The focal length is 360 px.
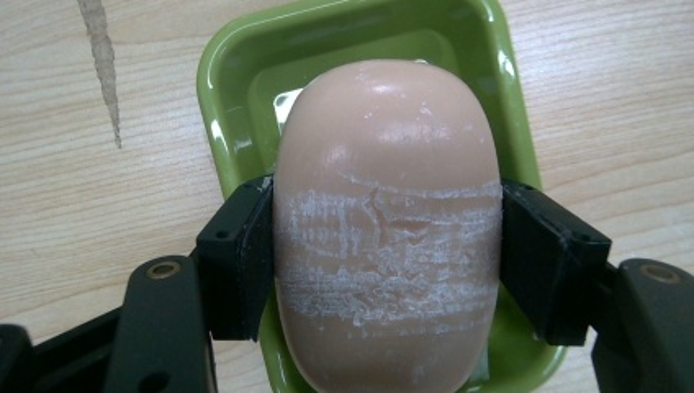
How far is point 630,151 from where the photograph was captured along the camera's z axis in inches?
5.43

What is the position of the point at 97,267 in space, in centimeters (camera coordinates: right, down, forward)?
(-10.1, 2.9, 14.4)

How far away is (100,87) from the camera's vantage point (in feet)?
0.46

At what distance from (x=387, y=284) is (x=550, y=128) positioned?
0.344 feet

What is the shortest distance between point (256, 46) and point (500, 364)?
0.13 meters

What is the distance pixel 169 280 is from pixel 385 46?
10.3 centimetres

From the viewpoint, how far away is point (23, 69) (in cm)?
14.1

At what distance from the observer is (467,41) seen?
105 mm

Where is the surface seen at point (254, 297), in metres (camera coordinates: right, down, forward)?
(-0.020, 0.022, 0.078)

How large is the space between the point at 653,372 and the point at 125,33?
0.596ft

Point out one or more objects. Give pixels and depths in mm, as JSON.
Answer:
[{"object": "wooden table", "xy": [100, 230], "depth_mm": 143}, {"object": "green dish", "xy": [238, 99], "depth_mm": 119}]

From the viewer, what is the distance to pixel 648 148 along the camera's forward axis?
0.14 m

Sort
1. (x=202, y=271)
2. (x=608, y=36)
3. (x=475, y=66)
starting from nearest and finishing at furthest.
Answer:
(x=202, y=271)
(x=475, y=66)
(x=608, y=36)

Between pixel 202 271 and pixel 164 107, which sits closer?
pixel 202 271

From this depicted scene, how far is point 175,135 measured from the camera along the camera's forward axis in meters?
0.14

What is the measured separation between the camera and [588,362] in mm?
142

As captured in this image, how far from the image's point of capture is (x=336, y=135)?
0.08 meters

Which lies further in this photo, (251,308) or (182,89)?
(182,89)
